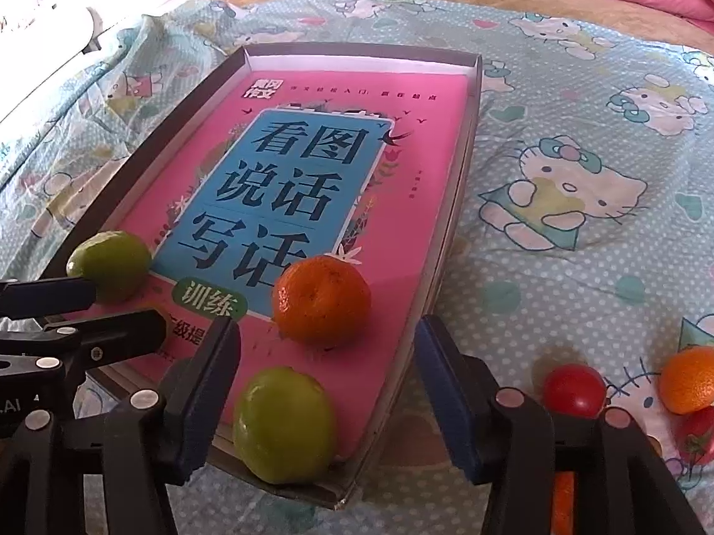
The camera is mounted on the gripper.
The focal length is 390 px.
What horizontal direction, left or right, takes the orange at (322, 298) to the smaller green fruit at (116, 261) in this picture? left
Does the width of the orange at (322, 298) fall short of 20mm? no
